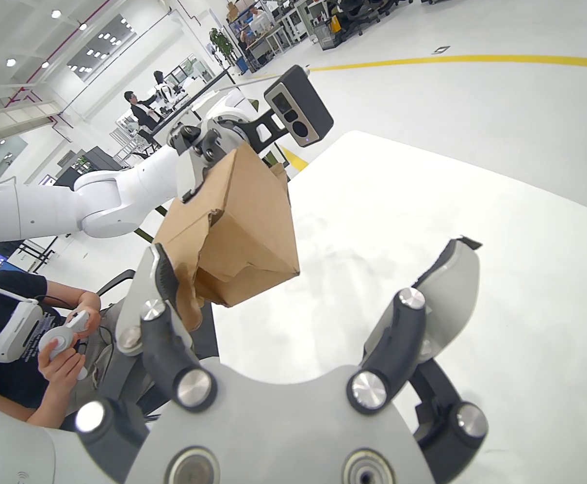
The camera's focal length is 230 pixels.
Input: So how far away from us is the point at x=92, y=75 in this picture, in m? Round it.
Output: Roughly 4.3 meters from the viewpoint.
Input: So which is further, the point at x=239, y=224 or the point at x=172, y=1?
Output: The point at x=172, y=1, it's more distant.
Input: I want to know how far the point at x=109, y=135 is from the camera. Use m. Round it.
Output: 4.8 meters, roughly.
Input: How much more remote from the camera is the point at x=81, y=40 than the point at x=366, y=231, in m? Round it.
Output: The point at x=81, y=40 is 3.6 meters farther back.
Input: What is the depth value of the point at x=277, y=330, in m? Round it.
Output: Roughly 0.4 meters.
Input: distance from the point at x=277, y=330 to the point at x=172, y=1, in m? Round it.
Output: 6.9 meters
